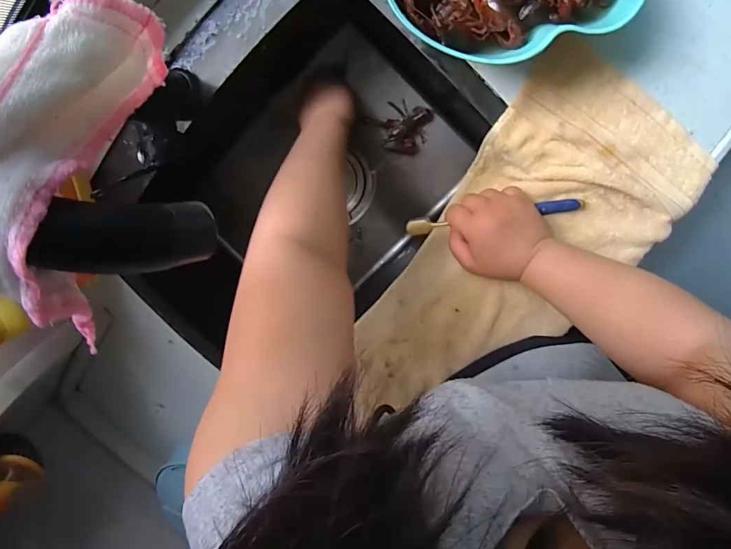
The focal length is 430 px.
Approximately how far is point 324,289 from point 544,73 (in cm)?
28.7

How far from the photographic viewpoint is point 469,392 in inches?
10.35

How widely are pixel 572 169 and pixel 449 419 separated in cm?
28.1

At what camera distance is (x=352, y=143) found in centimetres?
60.2

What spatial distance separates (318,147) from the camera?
0.408m

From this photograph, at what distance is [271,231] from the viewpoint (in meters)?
0.339

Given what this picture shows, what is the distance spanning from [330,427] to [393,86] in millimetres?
522

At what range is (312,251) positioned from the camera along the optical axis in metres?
0.334

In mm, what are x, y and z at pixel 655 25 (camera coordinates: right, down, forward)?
(302, -260, 322)

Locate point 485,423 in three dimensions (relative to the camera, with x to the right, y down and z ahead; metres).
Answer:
(0.067, 0.090, 0.238)

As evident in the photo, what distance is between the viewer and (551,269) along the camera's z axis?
1.168ft

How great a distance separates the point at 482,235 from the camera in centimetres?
38.4

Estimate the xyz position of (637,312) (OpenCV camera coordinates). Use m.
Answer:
(0.198, 0.035, 0.272)

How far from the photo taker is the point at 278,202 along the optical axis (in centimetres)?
36.3

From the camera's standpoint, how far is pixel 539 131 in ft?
1.233

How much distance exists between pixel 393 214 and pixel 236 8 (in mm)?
452

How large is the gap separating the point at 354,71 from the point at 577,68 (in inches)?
13.14
